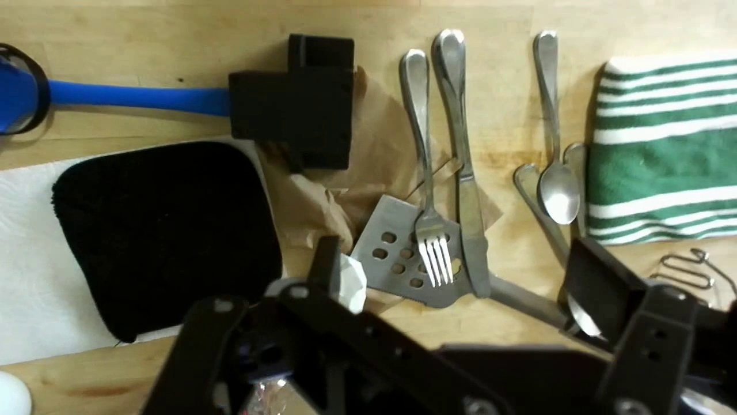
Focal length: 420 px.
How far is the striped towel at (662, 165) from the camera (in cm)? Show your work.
Real span ≈ 16.8 cm
Opposite edges: (662, 57), (662, 240)
Span in pixels = 240 − 57 = 183 px
Depth = focal length × real span ÷ span in pixels = 420 × 16.8 ÷ 183 = 38.6 cm
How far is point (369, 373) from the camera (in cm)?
8.2
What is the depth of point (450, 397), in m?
0.071
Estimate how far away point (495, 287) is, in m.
0.416
